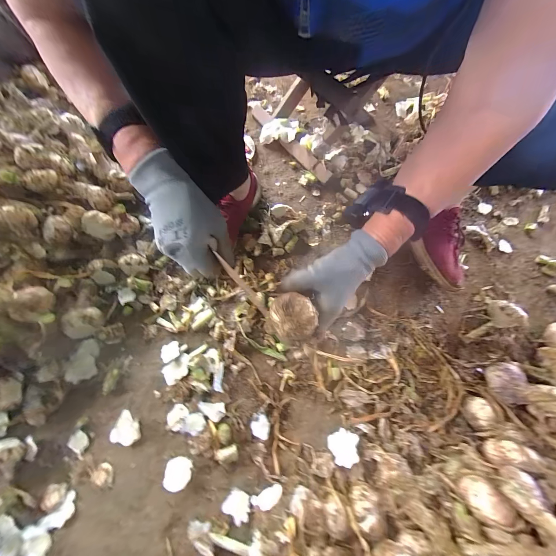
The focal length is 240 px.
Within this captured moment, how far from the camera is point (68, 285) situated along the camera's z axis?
1.211 ft

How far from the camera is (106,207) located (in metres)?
0.451

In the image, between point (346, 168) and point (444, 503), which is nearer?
point (444, 503)

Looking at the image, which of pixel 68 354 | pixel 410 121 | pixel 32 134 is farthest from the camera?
pixel 410 121

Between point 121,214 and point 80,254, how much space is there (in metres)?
0.106

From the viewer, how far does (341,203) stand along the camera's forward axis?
0.515 metres

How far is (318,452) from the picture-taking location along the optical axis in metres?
0.369

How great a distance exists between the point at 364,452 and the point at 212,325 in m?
0.307

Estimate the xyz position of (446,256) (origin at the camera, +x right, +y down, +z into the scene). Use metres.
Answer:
(0.303, -0.038, 0.431)

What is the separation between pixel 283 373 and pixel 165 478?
21.6cm

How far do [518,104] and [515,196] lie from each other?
48.6 centimetres

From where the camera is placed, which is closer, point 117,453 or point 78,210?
point 117,453

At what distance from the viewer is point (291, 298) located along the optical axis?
0.263 metres

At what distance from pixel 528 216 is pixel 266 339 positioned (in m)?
0.646

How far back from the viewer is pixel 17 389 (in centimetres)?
36.2

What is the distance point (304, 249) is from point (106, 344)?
1.273 ft

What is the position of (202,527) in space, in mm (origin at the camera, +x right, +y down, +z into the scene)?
(-106, 347, 335)

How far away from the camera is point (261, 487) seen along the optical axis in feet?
1.159

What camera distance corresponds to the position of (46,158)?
0.425m

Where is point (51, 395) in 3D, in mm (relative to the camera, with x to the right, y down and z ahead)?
(-346, 181, 368)

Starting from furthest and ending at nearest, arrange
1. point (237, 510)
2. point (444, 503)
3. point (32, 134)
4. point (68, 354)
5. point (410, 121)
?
1. point (410, 121)
2. point (32, 134)
3. point (68, 354)
4. point (237, 510)
5. point (444, 503)

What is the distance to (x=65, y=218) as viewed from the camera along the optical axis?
1.353ft

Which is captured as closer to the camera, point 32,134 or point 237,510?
point 237,510
